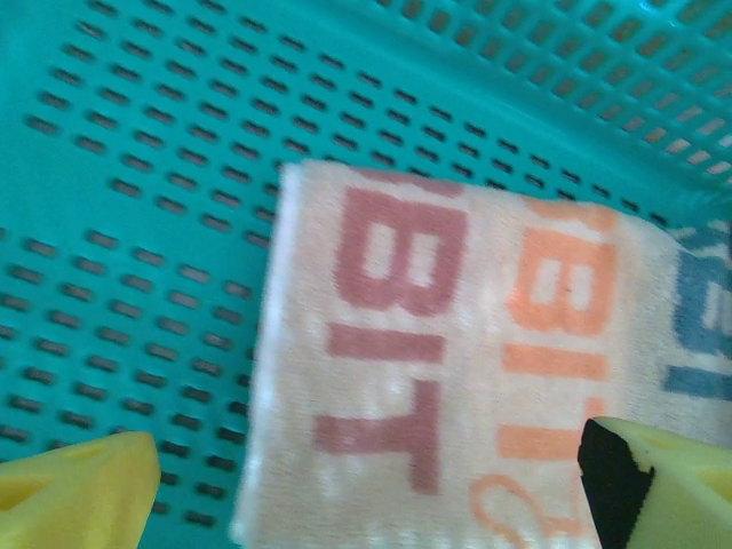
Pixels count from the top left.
> Depth of pixel (240, 327) from the viewer?
around 14.7 cm
> Let me know whether pixel (87, 335) is farther from the camera than 27 cm. True or false?
false
> From this vantage point, how far off is pixel (273, 46)?
around 16.0 cm
> Quick one: depth of pixel (149, 411)?
around 14.1 cm
> Does pixel (352, 82) lie beyond 30 cm of the camera? True or false?
false
> Estimate, in the real 3D scene, the distance from pixel (549, 108) to pixel (240, 327).
around 14.3 cm
